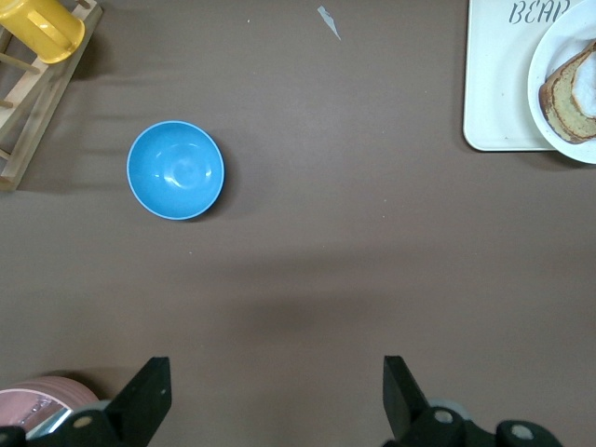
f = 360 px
[INFO] finger alignment to the blue bowl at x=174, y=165: Left: 17.8 centimetres and up: 12.2 centimetres.
[INFO] TCP to the blue bowl along tool axis: 38.1 centimetres.
